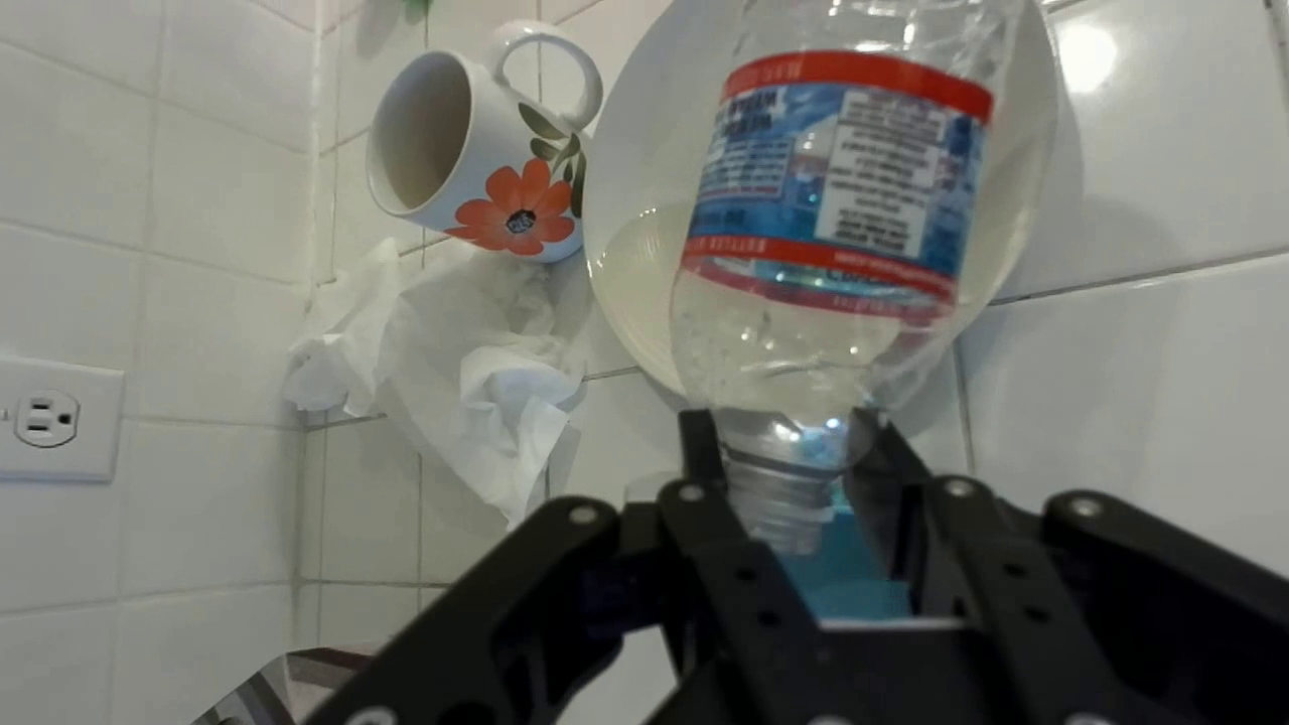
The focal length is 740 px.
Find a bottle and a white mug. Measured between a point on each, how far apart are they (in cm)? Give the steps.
Bottle: at (830, 223), depth ≈ 13.7 cm
White mug: at (476, 154), depth ≈ 33.3 cm
Difference in the image plane ≈ 13.1 cm
Depth difference = 33.3 − 13.7 = 19.6 cm
Straight-line distance = √(difference in the image plane² + depth difference²) = √(13.1² + 19.6²) = 23.6 cm
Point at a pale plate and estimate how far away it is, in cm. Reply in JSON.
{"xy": [647, 154], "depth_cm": 37.7}
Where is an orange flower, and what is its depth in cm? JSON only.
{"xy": [517, 220], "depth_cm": 36.8}
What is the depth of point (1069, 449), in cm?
26.0
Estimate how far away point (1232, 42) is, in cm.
25.0
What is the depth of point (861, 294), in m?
0.139
